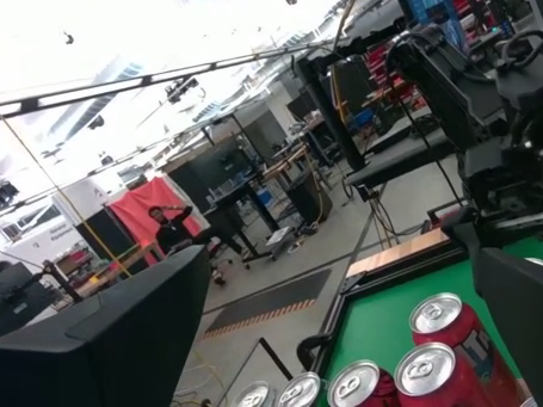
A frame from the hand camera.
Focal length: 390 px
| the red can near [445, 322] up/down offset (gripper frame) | down by 170 mm |
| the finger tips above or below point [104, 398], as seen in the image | above |
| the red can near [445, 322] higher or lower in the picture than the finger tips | lower |
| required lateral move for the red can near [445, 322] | right |
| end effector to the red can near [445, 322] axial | 190 mm |
